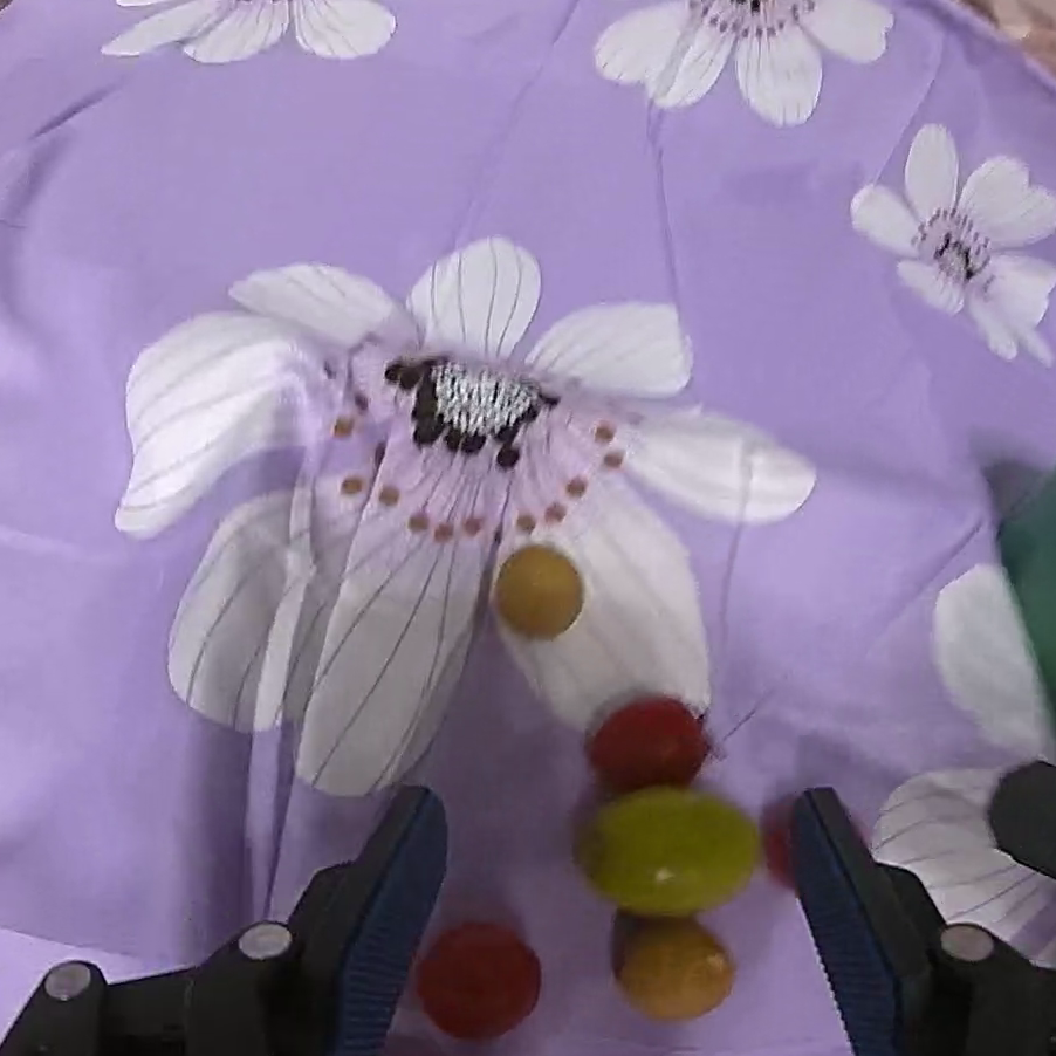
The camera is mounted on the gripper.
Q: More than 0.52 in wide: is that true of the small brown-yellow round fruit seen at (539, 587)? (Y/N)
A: Y
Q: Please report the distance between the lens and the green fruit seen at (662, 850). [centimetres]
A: 16.2 cm
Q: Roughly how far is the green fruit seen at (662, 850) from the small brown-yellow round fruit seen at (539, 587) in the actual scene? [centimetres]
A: 7.9 cm
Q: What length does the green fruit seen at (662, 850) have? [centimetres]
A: 4.6 cm
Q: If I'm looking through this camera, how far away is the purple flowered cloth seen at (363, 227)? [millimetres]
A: 259 mm
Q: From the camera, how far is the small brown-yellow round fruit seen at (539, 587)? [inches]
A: 7.7 in
